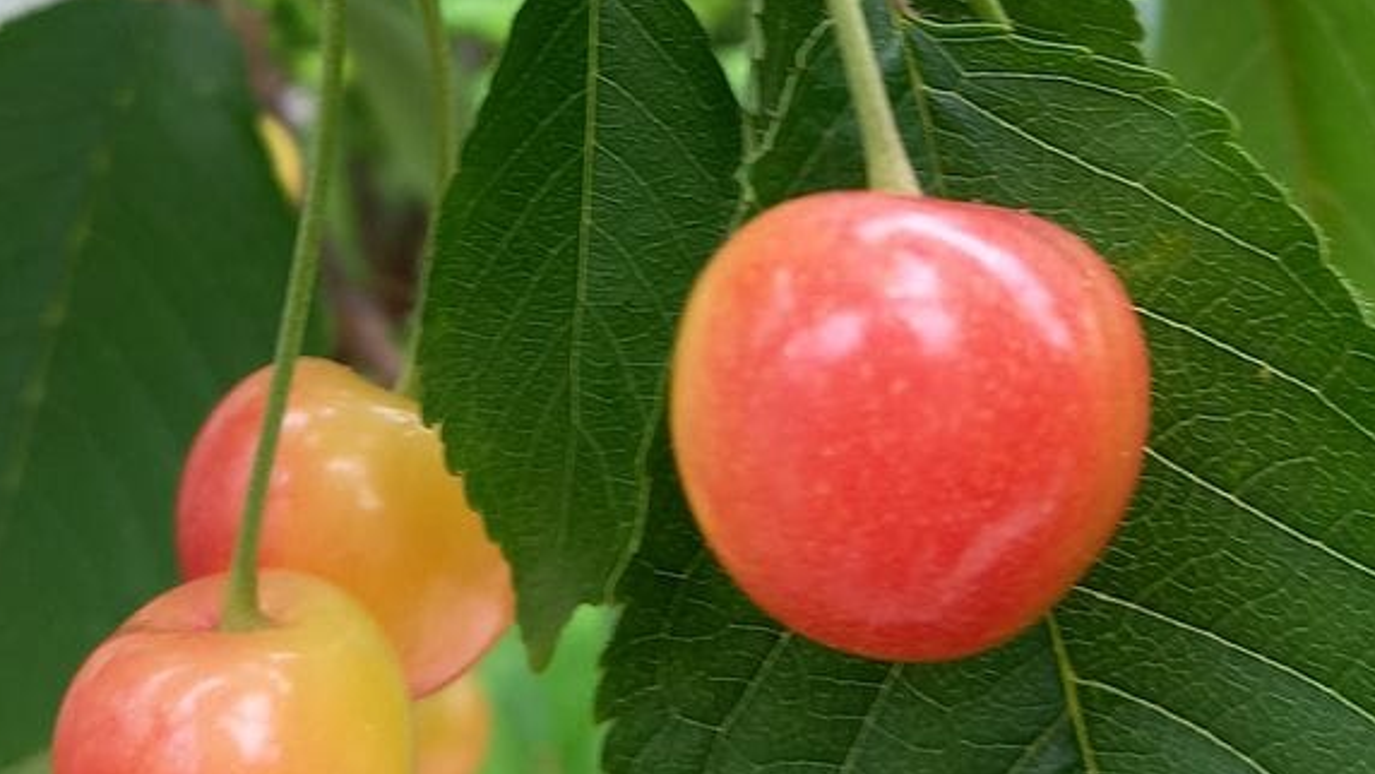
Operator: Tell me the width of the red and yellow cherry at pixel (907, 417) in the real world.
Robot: 0.8 inches.
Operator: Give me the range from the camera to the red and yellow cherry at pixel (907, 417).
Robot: 5.3 inches.
